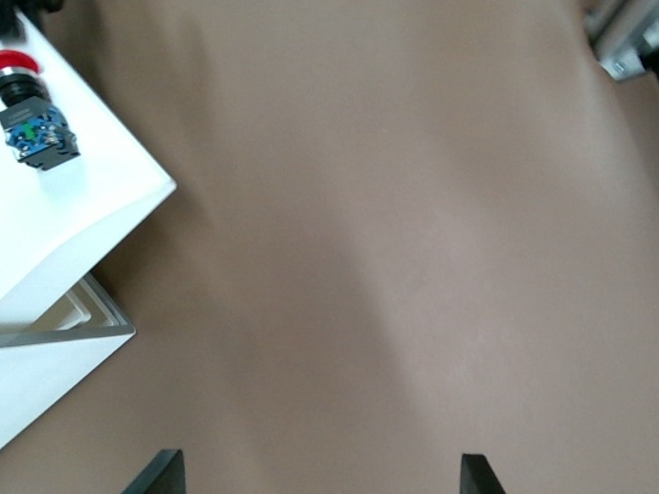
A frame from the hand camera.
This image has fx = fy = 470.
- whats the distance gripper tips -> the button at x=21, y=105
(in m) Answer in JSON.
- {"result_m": 0.341}
